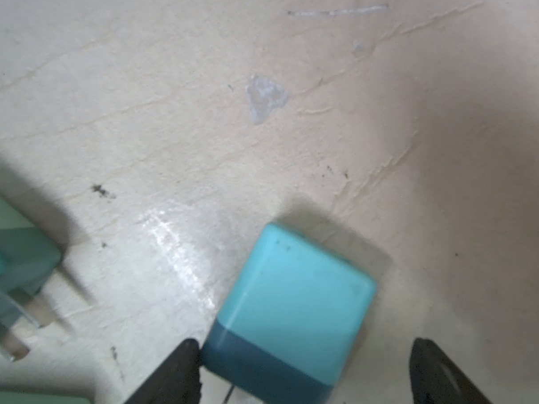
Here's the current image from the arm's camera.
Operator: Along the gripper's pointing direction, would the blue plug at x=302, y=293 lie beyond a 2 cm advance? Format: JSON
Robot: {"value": false}
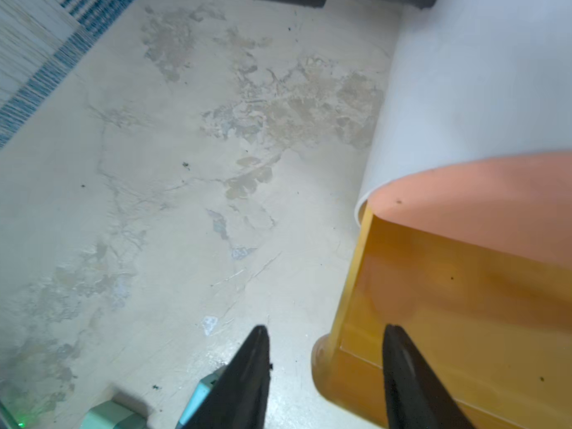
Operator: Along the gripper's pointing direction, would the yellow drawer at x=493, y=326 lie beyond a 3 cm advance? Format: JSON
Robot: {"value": true}
